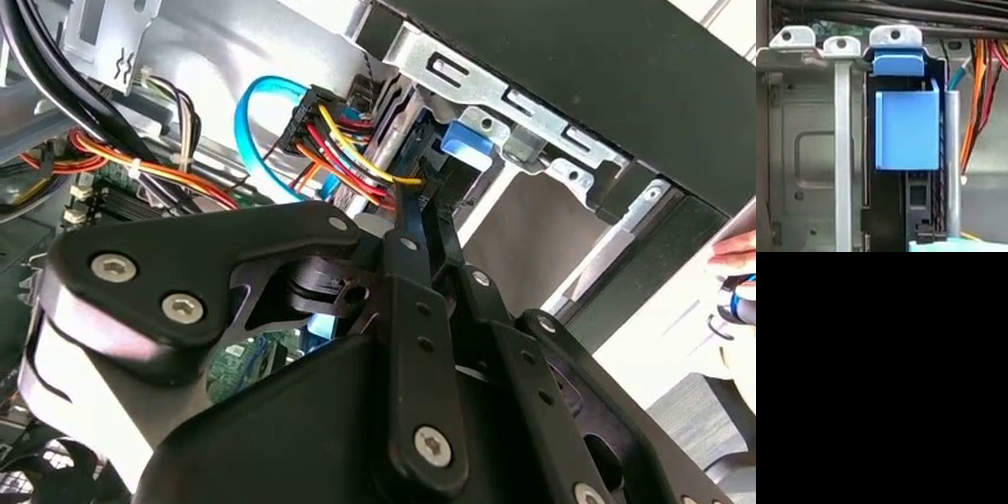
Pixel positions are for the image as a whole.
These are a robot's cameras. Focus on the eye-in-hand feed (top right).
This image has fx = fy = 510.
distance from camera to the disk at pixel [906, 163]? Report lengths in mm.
Roughly 168 millimeters
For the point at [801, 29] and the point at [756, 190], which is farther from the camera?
The point at [756, 190]
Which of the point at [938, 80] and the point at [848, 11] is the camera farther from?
The point at [848, 11]
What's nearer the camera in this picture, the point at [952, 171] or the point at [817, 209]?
The point at [952, 171]
